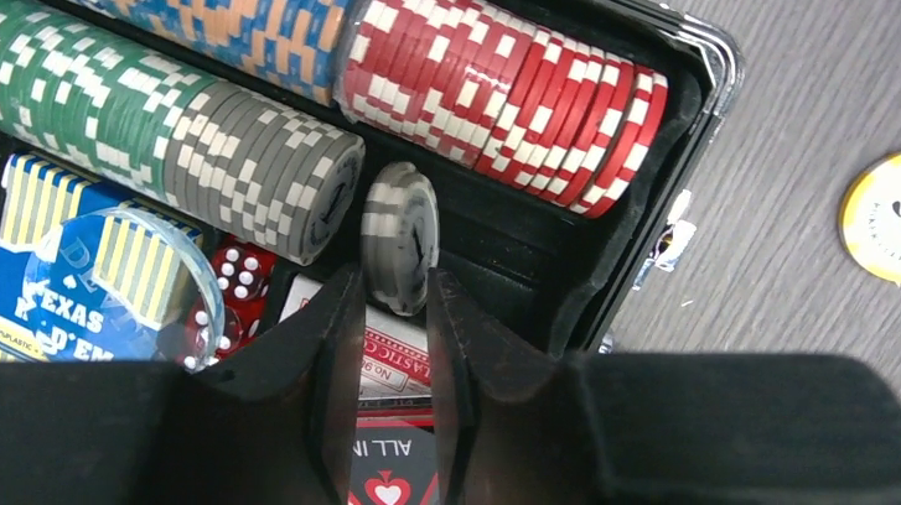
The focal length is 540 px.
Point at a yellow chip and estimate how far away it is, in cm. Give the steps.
Pixel: (886, 198)
Edges: (884, 160), (884, 279)
Apparent size = 279 - 160 = 119 px
Physical size ~ 3.6 cm
Distance from the camera = focal length * physical size / apparent size = 540 * 3.6 / 119 = 16.3 cm
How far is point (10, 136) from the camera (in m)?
0.168
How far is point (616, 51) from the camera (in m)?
0.133
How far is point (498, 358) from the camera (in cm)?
8.0
